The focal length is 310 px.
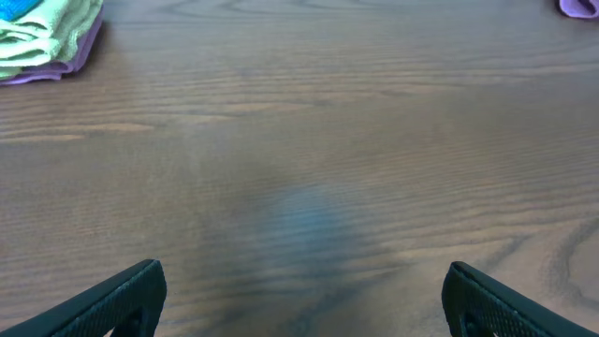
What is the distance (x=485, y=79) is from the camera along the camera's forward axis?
14.72 inches

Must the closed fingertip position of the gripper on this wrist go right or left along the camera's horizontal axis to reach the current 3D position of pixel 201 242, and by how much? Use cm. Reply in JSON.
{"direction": "left", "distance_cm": 7.3}

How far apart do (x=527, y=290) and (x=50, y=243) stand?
0.343 m

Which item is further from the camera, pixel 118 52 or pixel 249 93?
pixel 118 52

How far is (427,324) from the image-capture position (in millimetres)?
197

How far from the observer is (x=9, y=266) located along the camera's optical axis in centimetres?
20.5

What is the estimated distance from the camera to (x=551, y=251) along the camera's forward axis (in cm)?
23.4

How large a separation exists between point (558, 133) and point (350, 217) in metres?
0.258

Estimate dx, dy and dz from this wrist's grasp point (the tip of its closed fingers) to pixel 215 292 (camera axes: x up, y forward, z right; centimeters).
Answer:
(-4.9, 10.7, -5.7)

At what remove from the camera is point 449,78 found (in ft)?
1.217

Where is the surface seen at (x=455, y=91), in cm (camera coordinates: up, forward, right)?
(9.2, 35.5, 18.0)

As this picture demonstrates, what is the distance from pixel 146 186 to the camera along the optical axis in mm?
250

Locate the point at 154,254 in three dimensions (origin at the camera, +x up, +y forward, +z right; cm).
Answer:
(-6.1, 21.6, -10.5)

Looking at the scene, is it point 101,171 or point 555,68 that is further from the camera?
point 555,68

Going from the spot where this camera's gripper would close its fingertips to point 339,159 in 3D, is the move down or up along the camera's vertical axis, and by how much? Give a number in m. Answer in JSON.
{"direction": "up", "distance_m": 0.043}

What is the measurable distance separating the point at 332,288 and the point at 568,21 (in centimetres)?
58.9

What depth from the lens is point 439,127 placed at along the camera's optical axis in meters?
0.315

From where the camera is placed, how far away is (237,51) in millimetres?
381

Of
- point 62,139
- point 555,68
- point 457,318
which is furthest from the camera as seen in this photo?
point 555,68

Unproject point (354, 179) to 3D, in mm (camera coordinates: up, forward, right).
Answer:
(-9, 267, 46)

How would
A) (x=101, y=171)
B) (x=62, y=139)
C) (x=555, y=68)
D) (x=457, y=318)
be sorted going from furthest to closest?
1. (x=555, y=68)
2. (x=62, y=139)
3. (x=101, y=171)
4. (x=457, y=318)

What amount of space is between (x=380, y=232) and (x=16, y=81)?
0.391 meters

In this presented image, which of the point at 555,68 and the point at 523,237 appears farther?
the point at 555,68

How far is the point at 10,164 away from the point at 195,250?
185 mm

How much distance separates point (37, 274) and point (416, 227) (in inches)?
10.72

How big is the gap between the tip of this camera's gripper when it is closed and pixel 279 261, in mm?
127

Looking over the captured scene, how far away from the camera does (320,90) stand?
13.42 inches
